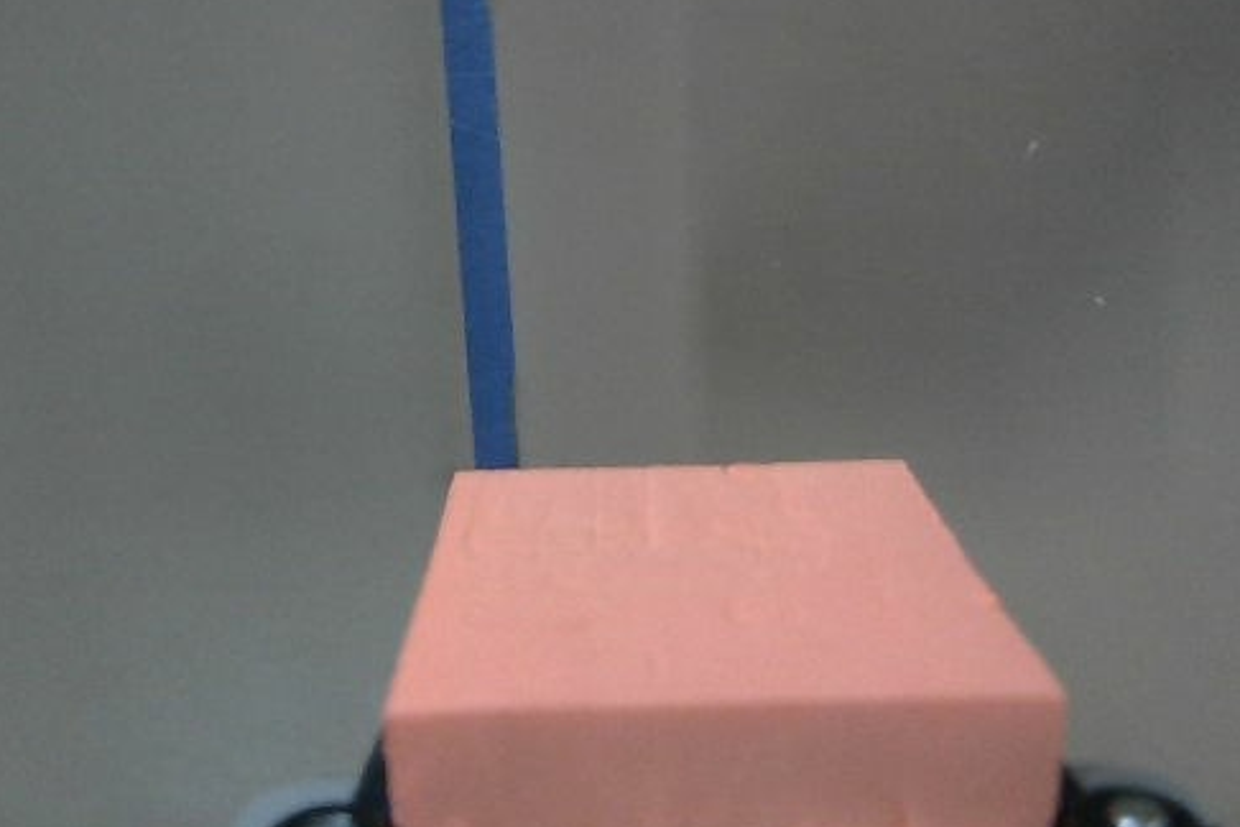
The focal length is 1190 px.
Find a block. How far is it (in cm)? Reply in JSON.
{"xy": [674, 672], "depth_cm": 10.8}
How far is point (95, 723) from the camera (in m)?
0.262
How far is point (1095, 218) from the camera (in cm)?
22.9
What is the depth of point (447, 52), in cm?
23.3
